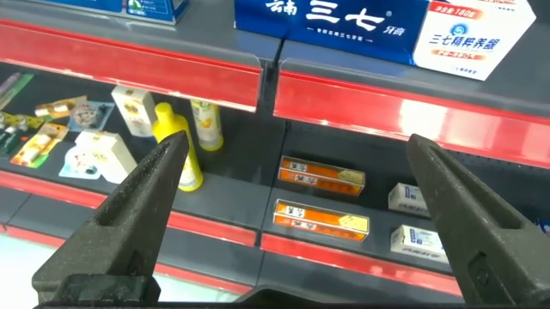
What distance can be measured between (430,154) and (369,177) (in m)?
0.569

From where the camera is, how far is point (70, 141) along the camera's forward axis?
2.184 feet

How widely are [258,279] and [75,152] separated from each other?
628 mm

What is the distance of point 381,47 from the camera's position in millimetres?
241

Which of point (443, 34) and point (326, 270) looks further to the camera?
point (326, 270)

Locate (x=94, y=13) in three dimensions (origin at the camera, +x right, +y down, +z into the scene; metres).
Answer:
(-0.169, -0.135, 0.258)

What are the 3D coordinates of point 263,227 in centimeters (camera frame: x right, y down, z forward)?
(-2.6, 14.5, 58.4)

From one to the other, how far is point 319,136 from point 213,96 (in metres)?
0.483

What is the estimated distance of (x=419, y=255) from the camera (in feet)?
1.832

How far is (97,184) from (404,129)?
620 millimetres

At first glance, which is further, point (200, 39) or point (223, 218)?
point (223, 218)

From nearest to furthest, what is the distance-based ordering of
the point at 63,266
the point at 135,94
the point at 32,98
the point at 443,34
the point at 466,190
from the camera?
the point at 63,266
the point at 466,190
the point at 443,34
the point at 135,94
the point at 32,98

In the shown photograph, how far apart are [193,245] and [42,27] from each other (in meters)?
0.799

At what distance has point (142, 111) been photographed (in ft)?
1.957

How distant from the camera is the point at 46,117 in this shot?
703 millimetres

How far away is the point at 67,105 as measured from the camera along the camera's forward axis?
72.0 centimetres

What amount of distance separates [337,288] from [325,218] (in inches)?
17.45

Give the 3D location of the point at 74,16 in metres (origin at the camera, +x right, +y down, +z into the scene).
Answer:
(-0.183, -0.129, 0.251)

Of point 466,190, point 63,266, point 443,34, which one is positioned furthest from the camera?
point 443,34

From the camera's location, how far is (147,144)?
0.668 m

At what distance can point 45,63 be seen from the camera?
264mm

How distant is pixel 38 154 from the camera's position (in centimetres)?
63.4

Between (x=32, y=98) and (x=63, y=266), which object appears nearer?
(x=63, y=266)
